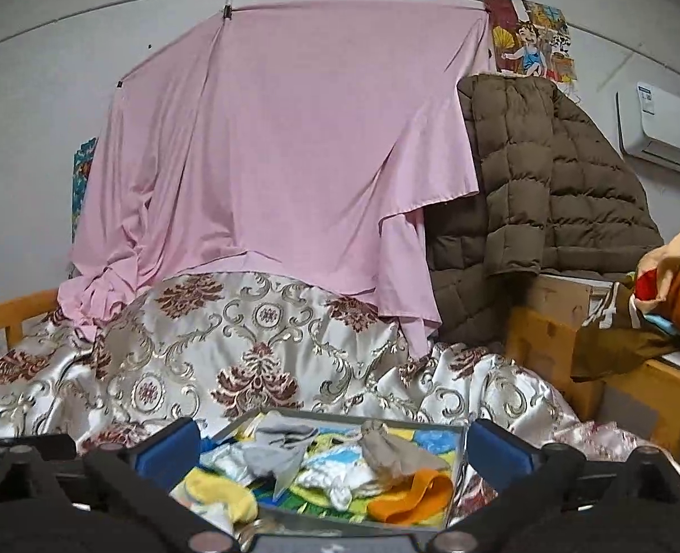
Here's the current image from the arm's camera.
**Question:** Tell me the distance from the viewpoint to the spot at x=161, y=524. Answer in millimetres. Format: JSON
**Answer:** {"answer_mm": 54}

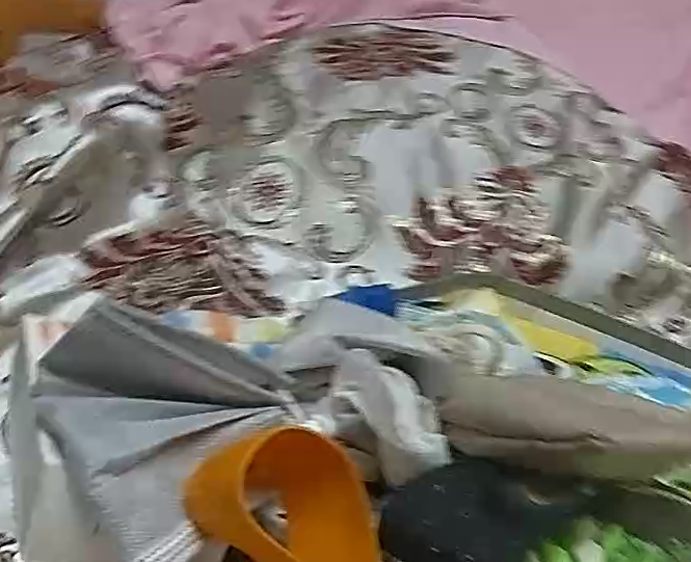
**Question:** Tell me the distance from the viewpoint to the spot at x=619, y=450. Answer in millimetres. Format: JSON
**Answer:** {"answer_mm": 249}

